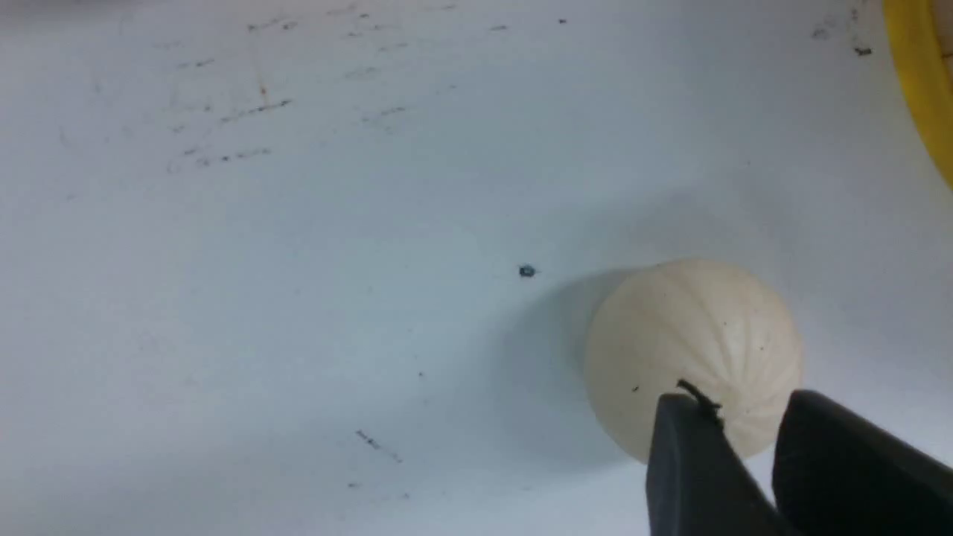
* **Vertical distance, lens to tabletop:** 17.7 centimetres
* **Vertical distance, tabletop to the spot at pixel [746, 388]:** 4.2 centimetres
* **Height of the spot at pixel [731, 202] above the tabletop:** 0.0 centimetres
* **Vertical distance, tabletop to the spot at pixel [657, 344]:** 3.5 centimetres
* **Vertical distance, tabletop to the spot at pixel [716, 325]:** 3.7 centimetres
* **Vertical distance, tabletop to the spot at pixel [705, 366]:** 4.1 centimetres
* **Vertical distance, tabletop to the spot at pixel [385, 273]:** 0.0 centimetres
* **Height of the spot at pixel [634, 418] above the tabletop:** 3.5 centimetres
